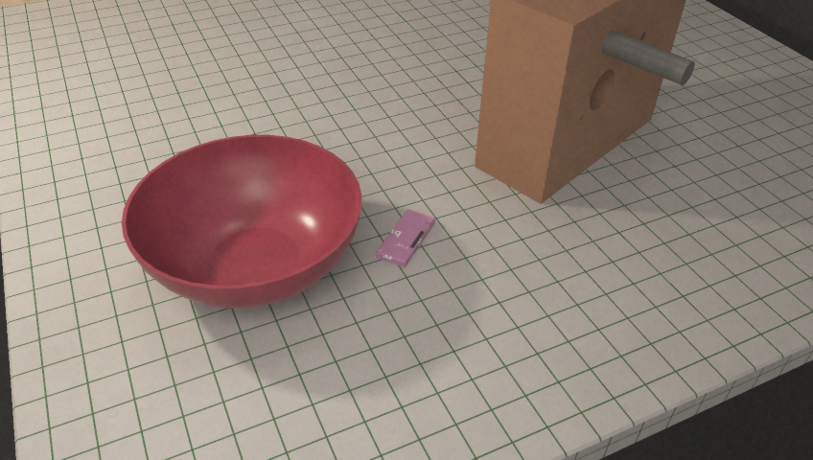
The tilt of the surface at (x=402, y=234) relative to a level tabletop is 0 deg.
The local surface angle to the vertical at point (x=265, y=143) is 11 deg.
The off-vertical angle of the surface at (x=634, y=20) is 0 deg.
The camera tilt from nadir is 48 deg.
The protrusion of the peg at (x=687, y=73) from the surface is 2.7 inches.
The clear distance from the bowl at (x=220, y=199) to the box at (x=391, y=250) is 1.2 inches.
